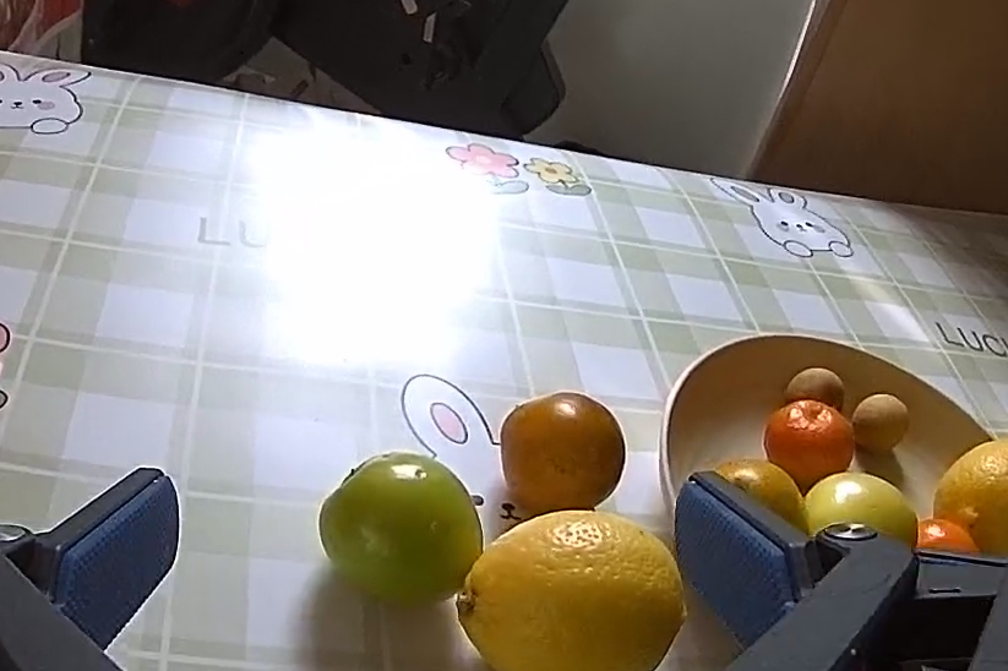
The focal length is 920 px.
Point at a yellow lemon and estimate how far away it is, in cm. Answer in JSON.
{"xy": [573, 605], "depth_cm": 22.7}
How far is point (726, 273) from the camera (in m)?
0.468
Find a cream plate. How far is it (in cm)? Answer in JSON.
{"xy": [736, 378], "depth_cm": 36.5}
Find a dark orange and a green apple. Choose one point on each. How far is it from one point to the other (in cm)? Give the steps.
Dark orange: pixel (561, 452), depth ~ 29.2 cm
Green apple: pixel (399, 525), depth ~ 24.9 cm
Offset across the image ~ 5.3 cm
Depth offset = 29.2 - 24.9 = 4.3 cm
Straight-line distance = sqrt(offset across the image**2 + depth offset**2) = sqrt(5.3**2 + 4.3**2) = 6.8 cm
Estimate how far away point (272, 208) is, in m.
0.418
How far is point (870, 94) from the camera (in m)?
0.661
